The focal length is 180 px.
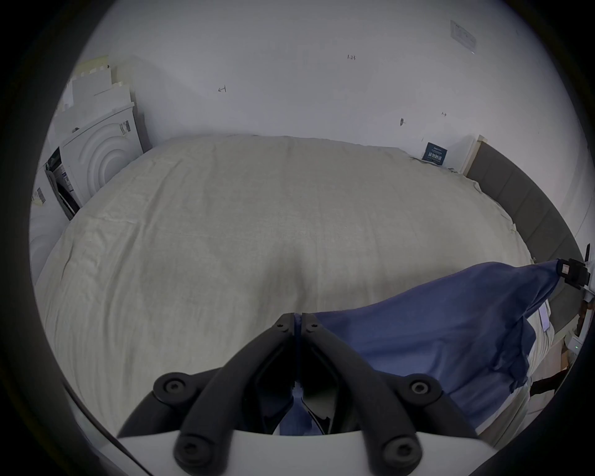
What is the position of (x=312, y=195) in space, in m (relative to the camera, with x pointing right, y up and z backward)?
(0.033, 0.102, -0.405)

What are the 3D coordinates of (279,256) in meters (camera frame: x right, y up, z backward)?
(-0.030, -0.030, -0.284)

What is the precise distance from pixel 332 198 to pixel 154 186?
1.748 ft

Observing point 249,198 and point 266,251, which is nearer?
point 266,251

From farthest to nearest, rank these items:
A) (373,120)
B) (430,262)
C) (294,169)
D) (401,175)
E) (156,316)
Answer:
(373,120) > (401,175) > (294,169) > (430,262) > (156,316)

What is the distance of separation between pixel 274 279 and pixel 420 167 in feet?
2.780

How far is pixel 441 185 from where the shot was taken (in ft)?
1.860

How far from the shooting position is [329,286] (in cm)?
25.6

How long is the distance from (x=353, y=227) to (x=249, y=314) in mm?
249

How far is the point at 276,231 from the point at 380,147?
87.0 cm

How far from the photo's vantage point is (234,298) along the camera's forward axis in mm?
231

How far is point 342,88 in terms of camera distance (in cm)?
64.7

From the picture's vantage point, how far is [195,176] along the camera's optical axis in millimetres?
450

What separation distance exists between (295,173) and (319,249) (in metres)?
0.272

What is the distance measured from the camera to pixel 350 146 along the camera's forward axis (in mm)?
735

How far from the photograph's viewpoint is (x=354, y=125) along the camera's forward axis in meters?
0.786

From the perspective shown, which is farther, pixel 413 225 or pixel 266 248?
pixel 413 225

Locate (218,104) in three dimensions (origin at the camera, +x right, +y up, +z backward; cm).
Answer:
(-43.2, 73.3, -71.0)

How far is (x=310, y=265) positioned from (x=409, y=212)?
32.1cm

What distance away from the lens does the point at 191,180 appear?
43.1 centimetres

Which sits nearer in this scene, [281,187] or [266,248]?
[266,248]

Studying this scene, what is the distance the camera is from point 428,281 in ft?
0.884

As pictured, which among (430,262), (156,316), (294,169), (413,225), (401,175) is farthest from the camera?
(401,175)
